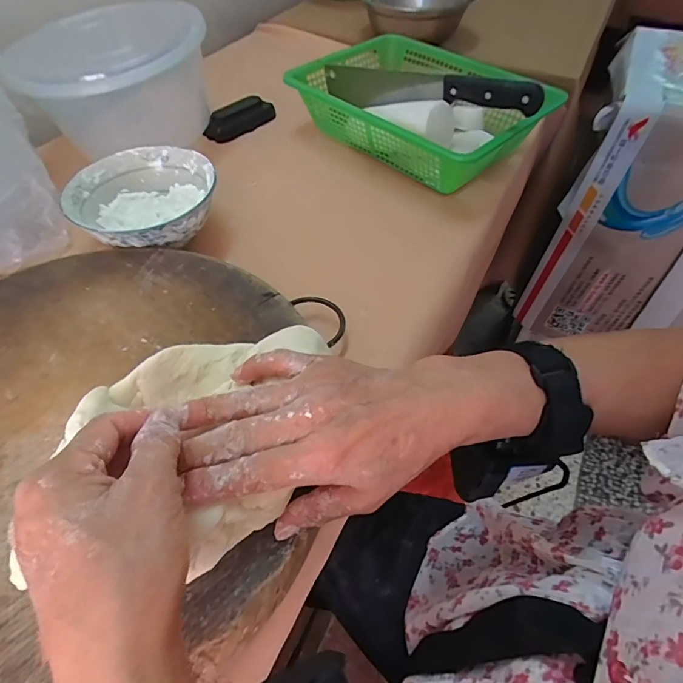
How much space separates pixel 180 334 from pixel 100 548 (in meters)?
0.216

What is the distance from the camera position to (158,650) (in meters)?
0.150

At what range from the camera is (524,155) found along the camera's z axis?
0.575 meters

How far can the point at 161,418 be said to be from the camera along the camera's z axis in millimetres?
219

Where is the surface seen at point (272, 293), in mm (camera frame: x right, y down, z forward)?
(-60, -42, 379)

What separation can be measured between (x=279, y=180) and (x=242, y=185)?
5.0cm

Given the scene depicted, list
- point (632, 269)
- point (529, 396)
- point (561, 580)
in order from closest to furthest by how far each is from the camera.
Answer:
point (529, 396) < point (561, 580) < point (632, 269)

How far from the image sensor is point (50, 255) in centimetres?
46.0

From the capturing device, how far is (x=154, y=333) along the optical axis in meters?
0.353

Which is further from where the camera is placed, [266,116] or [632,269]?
[632,269]

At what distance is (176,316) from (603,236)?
67.2cm

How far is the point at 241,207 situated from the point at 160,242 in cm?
19.2

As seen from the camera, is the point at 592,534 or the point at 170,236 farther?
the point at 170,236

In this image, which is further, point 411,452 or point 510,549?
point 510,549

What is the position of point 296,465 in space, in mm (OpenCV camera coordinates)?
(-23, 62, 218)

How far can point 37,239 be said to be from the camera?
45.3 cm

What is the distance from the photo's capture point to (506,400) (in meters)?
0.249

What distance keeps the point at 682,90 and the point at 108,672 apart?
86.2 cm

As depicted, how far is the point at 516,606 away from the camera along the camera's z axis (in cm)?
26.9

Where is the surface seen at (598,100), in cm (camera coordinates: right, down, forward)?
(48.9, -45.6, 83.0)

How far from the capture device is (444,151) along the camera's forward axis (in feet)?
1.511

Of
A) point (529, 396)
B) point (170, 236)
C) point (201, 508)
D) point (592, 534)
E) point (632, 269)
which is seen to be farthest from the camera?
point (632, 269)

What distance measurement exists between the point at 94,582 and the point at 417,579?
13.35 inches
